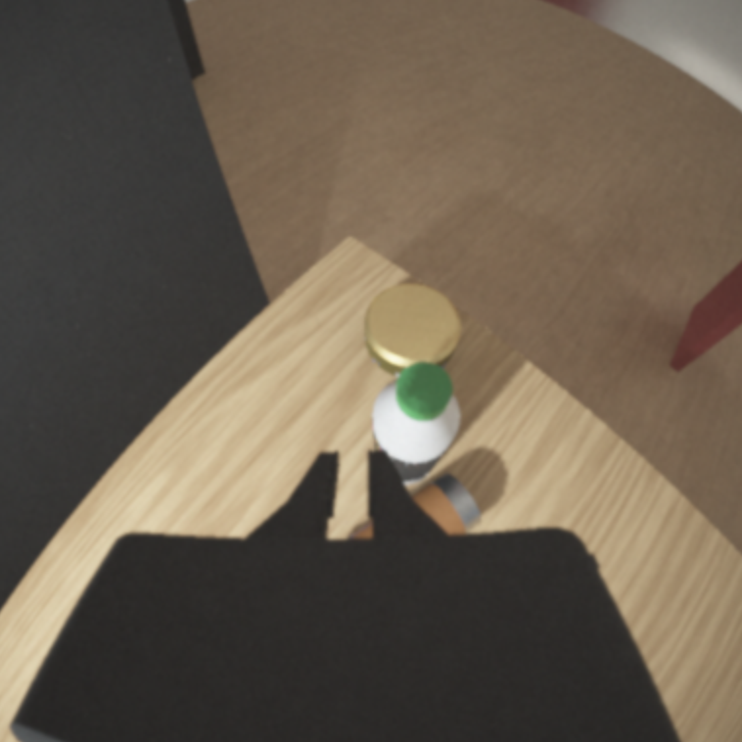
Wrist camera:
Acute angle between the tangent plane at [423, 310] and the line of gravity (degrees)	90
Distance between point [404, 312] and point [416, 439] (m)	0.16
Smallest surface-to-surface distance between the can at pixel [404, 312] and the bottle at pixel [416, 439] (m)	0.04
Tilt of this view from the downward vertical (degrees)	24
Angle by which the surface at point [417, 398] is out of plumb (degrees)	89
